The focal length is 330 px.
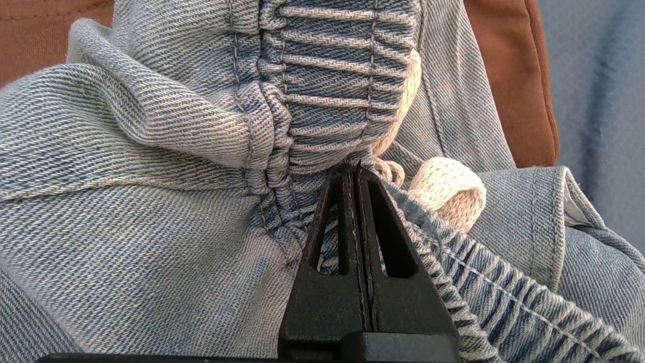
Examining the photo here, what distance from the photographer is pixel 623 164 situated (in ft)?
0.743

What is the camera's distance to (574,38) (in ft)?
0.722

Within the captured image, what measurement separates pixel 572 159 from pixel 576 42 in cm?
8.1

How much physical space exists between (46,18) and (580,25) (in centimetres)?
30.4

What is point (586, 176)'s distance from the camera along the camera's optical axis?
0.216 meters

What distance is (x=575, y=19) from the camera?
0.223m

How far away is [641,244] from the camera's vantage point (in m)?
0.229

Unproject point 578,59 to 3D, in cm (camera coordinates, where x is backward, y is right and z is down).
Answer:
(-21.9, 17.4, -8.7)

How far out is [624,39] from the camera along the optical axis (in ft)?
0.760

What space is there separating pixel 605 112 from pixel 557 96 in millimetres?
41

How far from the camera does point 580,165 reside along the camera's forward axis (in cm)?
21.4

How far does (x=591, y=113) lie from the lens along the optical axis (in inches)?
8.60

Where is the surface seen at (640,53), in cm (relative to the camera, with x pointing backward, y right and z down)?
(-23.6, 23.2, -9.8)

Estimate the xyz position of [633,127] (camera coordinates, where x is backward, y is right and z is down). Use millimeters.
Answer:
(-230, 221, -43)

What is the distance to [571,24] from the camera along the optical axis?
221 millimetres

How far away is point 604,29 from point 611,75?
0.110ft
